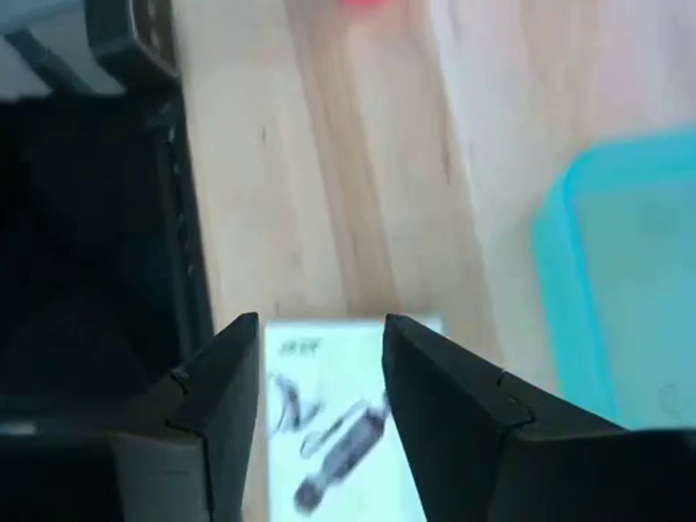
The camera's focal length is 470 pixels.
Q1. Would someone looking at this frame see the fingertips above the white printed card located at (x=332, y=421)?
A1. Yes.

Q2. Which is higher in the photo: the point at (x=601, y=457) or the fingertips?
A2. The fingertips are higher in the photo.

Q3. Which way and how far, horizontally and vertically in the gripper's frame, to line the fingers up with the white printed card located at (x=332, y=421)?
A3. You'd move 1.2 cm right and 9.9 cm down.

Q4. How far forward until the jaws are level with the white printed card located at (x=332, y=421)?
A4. It's 9.2 cm.

